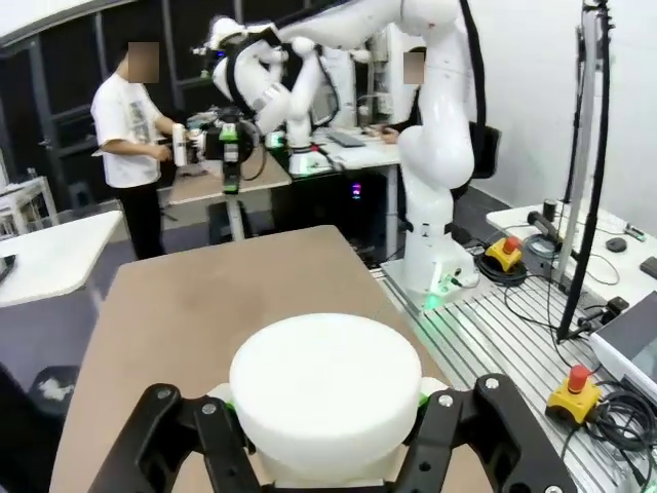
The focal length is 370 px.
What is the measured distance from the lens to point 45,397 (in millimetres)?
963

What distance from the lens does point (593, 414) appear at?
48.2 centimetres

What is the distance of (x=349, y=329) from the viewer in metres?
0.118

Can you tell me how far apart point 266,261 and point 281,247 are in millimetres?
72

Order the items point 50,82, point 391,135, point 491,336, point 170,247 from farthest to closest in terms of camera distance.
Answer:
point 50,82, point 170,247, point 391,135, point 491,336

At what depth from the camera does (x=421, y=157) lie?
2.444 ft

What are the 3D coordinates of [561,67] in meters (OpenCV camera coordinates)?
(1.717, -1.369, 2.096)

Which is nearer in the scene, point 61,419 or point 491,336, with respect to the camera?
point 491,336

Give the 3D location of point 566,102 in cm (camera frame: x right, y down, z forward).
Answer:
(175.1, -111.0, 216.4)

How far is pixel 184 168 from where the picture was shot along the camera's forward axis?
7.086 feet

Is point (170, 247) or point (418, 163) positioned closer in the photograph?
point (418, 163)

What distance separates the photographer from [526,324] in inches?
30.66

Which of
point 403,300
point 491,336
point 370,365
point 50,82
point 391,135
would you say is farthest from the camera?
point 50,82

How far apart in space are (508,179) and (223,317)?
302.4cm

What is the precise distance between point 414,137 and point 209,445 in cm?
80.0

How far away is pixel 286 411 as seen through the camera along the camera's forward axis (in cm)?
8.8

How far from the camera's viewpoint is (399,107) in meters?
4.267

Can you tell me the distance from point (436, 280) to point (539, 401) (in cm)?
38.2

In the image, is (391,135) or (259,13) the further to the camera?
(259,13)

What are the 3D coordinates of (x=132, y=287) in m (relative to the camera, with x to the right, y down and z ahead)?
(-0.450, 0.077, 0.779)

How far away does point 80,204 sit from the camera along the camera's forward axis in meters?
4.094

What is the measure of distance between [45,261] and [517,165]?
3.236m

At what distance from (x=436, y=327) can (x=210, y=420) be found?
77.0cm
